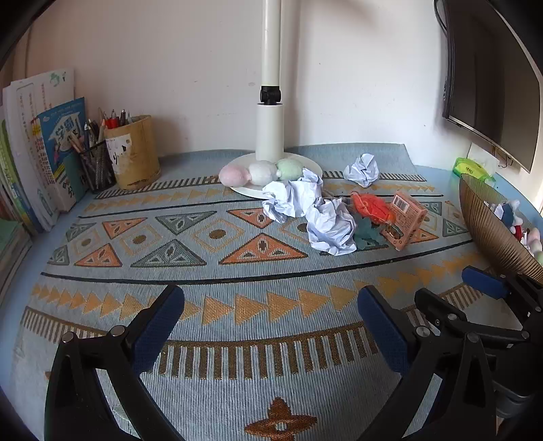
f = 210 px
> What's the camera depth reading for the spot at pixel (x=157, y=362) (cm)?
approximately 11.5 centimetres
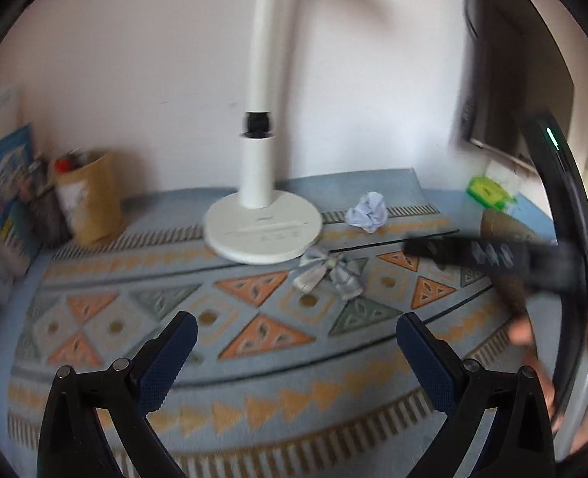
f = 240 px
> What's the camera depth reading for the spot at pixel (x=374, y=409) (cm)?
approximately 14.5 centimetres
